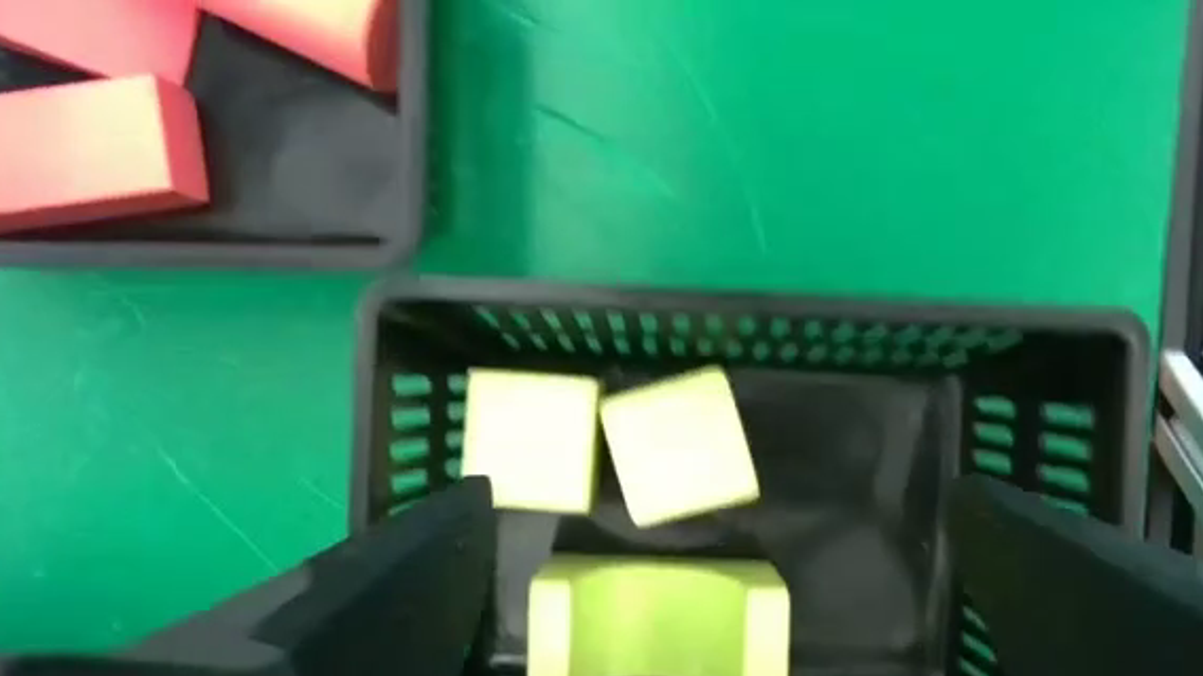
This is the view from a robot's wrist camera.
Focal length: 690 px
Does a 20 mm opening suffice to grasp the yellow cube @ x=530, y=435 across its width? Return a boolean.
false
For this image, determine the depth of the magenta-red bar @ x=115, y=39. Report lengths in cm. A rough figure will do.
The magenta-red bar @ x=115, y=39 appears at a camera distance of 19 cm.
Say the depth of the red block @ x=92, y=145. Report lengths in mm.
From the viewpoint of this photo, the red block @ x=92, y=145 is 186 mm away.
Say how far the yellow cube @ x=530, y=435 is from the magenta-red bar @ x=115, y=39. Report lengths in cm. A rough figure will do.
The actual distance between the yellow cube @ x=530, y=435 and the magenta-red bar @ x=115, y=39 is close to 16 cm.
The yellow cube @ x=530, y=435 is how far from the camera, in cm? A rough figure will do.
From the lens, the yellow cube @ x=530, y=435 is about 18 cm away.
